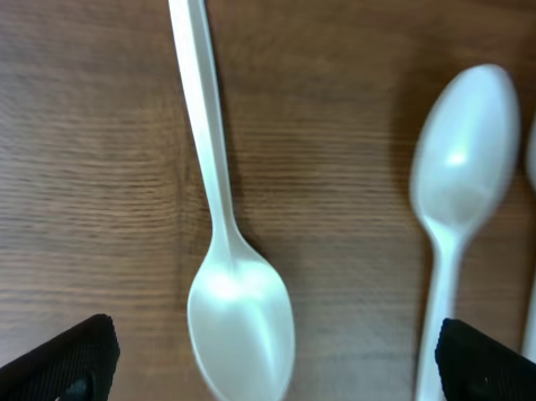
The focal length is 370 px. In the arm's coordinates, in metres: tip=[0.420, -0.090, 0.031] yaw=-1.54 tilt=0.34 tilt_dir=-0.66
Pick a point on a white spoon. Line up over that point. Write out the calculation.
White spoon: at (241, 325)
Spot straight below the gripper: (254, 282)
Error right in the image ≈ -0.005 m
Error up in the image ≈ -0.016 m
Image right, in the arm's axes = (cos(yaw), sin(yaw)) = (cos(-1.54), sin(-1.54)) = (0.031, -1.000)
Image up, in the arm's axes = (-sin(yaw), cos(yaw)) = (1.000, 0.031)
Move = error right × image right + error up × image up = -0.005 × (0.031, -1.000) + (-0.016) × (1.000, 0.031) = (-0.016, 0.005) m
New position = tip + move = (0.420, -0.090) + (-0.016, 0.005) = (0.404, -0.085) m
Length of the move = √((-0.016)² + 0.005²) = 0.017 m
Already lined up (within 0.02 m)? 0.017 < 0.02, so yes
